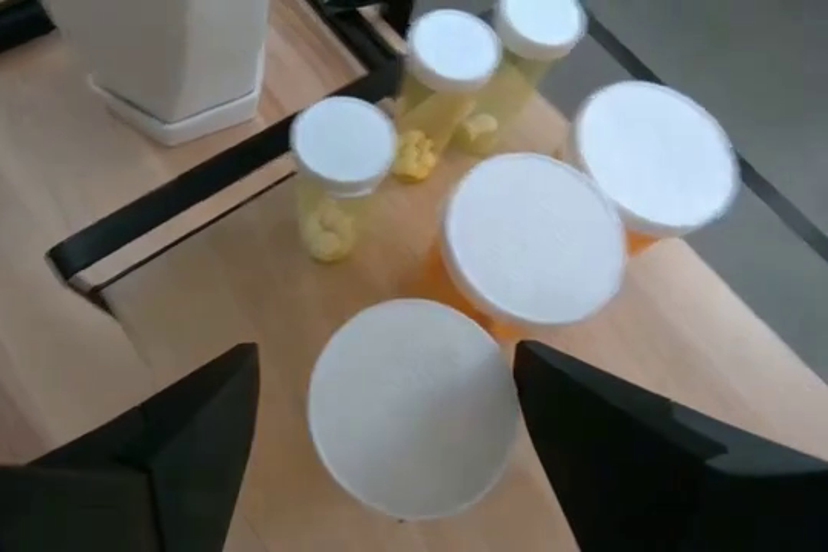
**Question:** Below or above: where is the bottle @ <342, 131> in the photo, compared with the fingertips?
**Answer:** In the photo, the bottle @ <342, 131> is above the fingertips.

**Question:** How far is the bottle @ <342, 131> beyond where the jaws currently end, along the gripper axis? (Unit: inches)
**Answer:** Approx. 1.5 inches.

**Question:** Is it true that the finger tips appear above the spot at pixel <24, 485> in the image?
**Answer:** Yes.

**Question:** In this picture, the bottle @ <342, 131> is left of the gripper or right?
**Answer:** Left!

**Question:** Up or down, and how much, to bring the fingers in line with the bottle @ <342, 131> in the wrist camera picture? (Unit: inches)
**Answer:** Nudge it 1.8 inches up.

